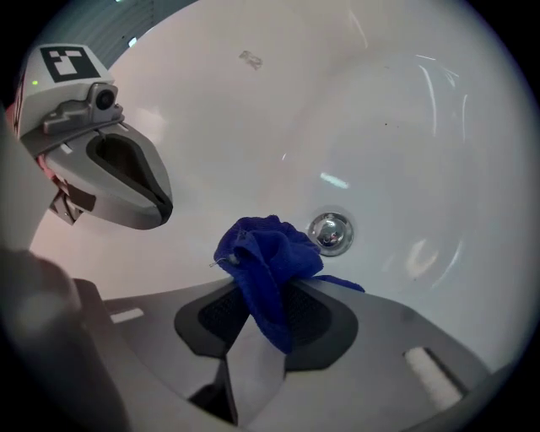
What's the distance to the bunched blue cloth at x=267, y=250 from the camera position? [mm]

99 millimetres or so.

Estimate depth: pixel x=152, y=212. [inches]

About 2.9 inches from the camera.

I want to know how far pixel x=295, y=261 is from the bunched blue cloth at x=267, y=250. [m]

Looks like 0.023 metres.

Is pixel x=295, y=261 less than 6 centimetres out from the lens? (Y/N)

N.

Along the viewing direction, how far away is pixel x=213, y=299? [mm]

64 millimetres, roughly.

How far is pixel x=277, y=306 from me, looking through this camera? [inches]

The camera is 3.3 inches from pixel x=277, y=306.

